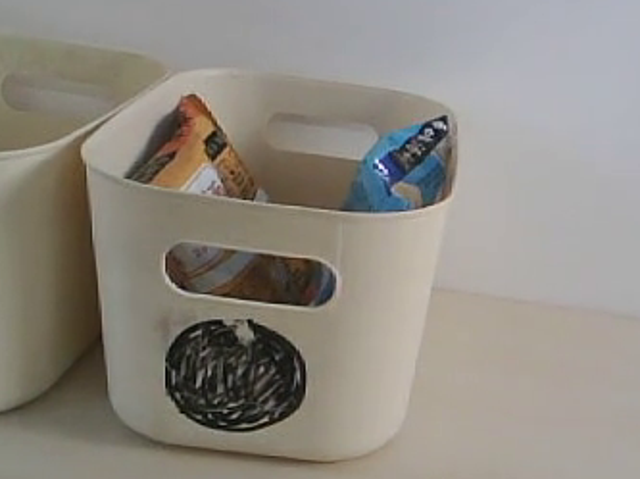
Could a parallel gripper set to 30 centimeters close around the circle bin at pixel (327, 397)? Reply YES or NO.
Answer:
YES
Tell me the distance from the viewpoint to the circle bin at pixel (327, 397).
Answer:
Roughly 0.463 meters from the viewpoint.
